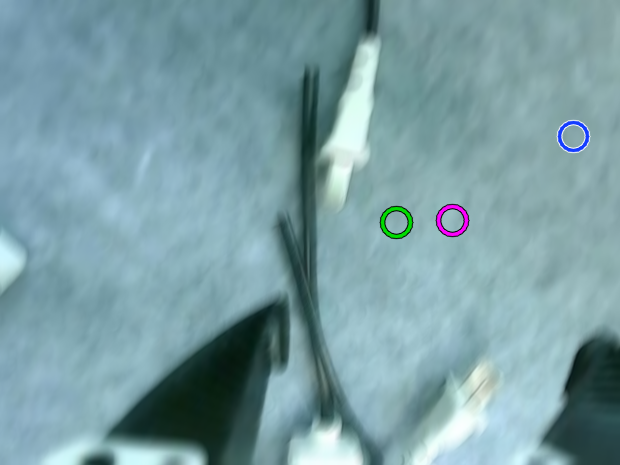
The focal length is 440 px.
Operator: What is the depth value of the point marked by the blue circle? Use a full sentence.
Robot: The scene depth at the point marked by the blue circle is 17.4 centimeters.
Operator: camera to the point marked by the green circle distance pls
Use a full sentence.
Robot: Seen from the camera, the point marked by the green circle lies at a depth of 17.1 centimeters.
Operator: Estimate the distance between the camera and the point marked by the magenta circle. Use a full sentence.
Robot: From where the picture was taken, the point marked by the magenta circle is about 17.4 centimeters away.
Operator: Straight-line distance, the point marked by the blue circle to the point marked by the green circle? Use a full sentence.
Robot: The direct distance between the point marked by the blue circle and the point marked by the green circle works out to 7.8 centimeters.
